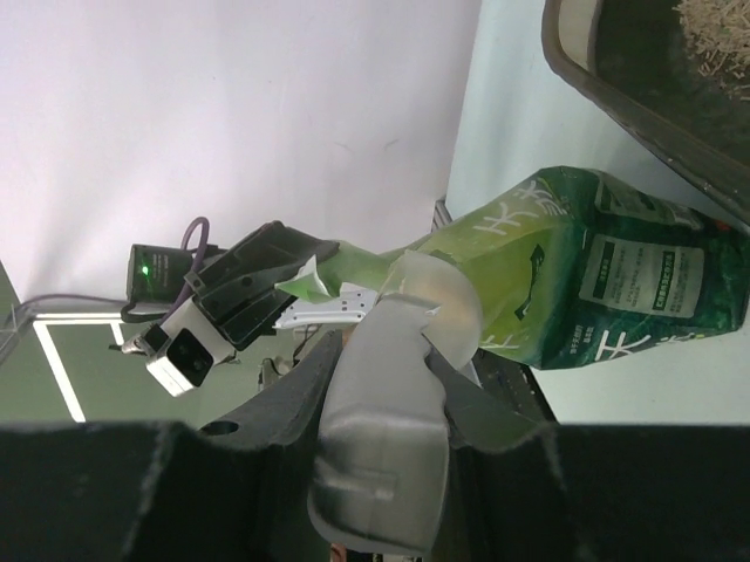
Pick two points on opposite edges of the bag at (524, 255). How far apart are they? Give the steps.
Real span ≈ 12.9 cm
Endpoints: (496, 352), (550, 168)
Apparent span = √((550 − 496)² + (352 − 168)²) = 192 px
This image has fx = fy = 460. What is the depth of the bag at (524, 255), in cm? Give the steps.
Distance from the camera = focal length × real span ÷ apparent span = 460 × 12.9 ÷ 192 = 30.9 cm
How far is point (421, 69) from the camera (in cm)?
84.0
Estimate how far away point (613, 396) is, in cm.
41.3
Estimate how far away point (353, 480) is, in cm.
8.0
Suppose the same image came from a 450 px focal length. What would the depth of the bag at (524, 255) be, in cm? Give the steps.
Distance from the camera = focal length × real span ÷ apparent span = 450 × 12.9 ÷ 192 = 30.2 cm
